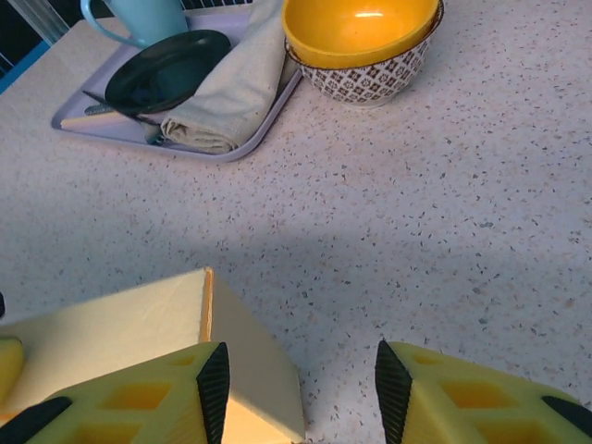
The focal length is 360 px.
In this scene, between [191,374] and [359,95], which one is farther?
[359,95]

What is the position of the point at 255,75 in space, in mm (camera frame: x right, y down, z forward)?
(-37, -132, 317)

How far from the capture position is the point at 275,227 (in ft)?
0.88

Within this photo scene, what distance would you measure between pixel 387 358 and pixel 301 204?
19.5 cm

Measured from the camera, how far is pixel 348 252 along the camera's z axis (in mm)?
239

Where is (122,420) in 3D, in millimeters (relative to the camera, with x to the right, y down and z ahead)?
(-27, 31, 56)

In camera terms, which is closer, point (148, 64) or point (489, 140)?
point (489, 140)

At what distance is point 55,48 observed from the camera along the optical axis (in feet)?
1.99

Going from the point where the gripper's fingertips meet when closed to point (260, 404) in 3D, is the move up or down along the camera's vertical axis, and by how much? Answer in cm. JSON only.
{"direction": "down", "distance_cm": 3.8}

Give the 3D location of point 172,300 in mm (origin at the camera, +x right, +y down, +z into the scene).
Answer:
(-47, 28, 136)

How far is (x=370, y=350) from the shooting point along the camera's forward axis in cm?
20.2

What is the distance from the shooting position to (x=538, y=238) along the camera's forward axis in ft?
0.68

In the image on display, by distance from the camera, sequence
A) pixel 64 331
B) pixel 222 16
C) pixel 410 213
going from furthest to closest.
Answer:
pixel 222 16
pixel 410 213
pixel 64 331

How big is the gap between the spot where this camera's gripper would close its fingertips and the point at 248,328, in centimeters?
7.0

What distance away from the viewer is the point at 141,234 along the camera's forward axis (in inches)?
12.00

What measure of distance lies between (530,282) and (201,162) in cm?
27.0

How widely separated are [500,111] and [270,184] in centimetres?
18.1

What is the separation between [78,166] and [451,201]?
1.233 ft

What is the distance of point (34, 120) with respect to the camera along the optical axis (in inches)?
18.99

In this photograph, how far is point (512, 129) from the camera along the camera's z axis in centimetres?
25.3

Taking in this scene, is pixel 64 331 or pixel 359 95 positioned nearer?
pixel 64 331

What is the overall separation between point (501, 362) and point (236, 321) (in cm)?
13.5

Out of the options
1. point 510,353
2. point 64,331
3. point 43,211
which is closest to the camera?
point 64,331

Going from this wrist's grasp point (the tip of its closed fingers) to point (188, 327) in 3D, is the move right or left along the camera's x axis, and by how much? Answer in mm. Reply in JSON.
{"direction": "left", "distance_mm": 40}

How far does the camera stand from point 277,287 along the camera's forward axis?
24.1 centimetres

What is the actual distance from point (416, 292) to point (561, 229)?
0.09 m

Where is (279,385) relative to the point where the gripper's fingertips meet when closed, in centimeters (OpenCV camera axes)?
(-1.0, 4.2, 8.1)
